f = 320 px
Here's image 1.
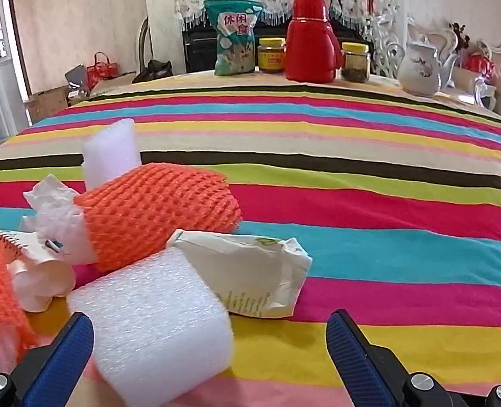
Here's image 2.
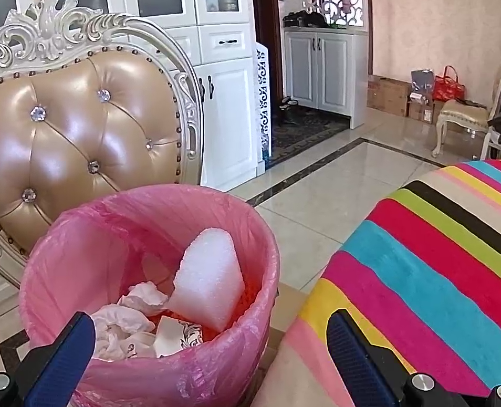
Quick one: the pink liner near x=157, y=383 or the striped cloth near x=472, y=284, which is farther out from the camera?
striped cloth
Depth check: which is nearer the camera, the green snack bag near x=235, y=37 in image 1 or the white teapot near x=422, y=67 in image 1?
white teapot
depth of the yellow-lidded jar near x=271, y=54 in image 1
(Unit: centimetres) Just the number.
85.8
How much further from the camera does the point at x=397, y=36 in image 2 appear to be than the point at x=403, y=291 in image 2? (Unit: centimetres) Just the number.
312.0
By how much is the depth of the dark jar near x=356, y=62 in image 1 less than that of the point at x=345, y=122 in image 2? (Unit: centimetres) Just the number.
241.4
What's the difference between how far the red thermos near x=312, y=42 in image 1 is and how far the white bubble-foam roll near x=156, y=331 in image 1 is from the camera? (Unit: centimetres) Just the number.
61.3
